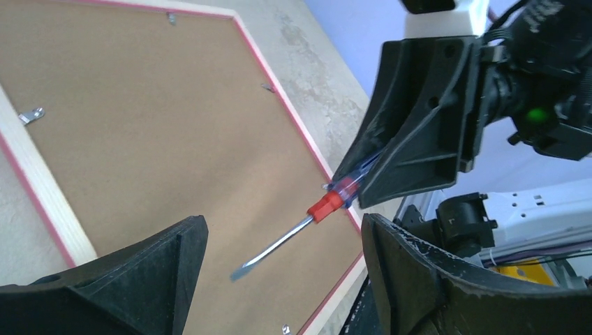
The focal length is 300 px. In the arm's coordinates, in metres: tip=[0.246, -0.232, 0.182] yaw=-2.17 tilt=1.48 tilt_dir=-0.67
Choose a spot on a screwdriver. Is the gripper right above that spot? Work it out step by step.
Screwdriver: at (340, 197)
Spot straight below the gripper: (169, 286)
Offset right in the picture ≈ 0.046 m
Offset up in the picture ≈ 0.032 m
Picture right, in the arm's axes = (cos(yaw), sin(yaw)) = (cos(-2.17), sin(-2.17)) = (-0.564, -0.826)
Picture up, in the arm's axes = (-sin(yaw), cos(yaw)) = (0.826, -0.564)
Move = offset right × picture right + offset up × picture up = 0.046 × (-0.564, -0.826) + 0.032 × (0.826, -0.564) = (0.000, -0.056) m
Target = tip + move = (0.246, -0.232) + (0.000, -0.056) = (0.246, -0.288) m
Distance to move = √(0.000² + (-0.056)²) = 0.056 m
Lined up (within 0.02 m)? 0.056 ≥ 0.02, so no
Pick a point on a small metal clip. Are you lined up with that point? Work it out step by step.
Small metal clip: at (27, 116)
Spot straight below the gripper: (169, 286)
Offset right in the picture ≈ -0.139 m
Offset up in the picture ≈ 0.101 m
Picture right, in the arm's axes = (cos(yaw), sin(yaw)) = (cos(-2.17), sin(-2.17)) = (-0.564, -0.826)
Picture up, in the arm's axes = (-sin(yaw), cos(yaw)) = (0.826, -0.564)
Move = offset right × picture right + offset up × picture up = -0.139 × (-0.564, -0.826) + 0.101 × (0.826, -0.564) = (0.162, 0.058) m
Target = tip + move = (0.246, -0.232) + (0.162, 0.058) = (0.408, -0.174) m
Distance to move = √(0.162² + 0.058²) = 0.172 m
Lined up (within 0.02 m)? 0.172 ≥ 0.02, so no
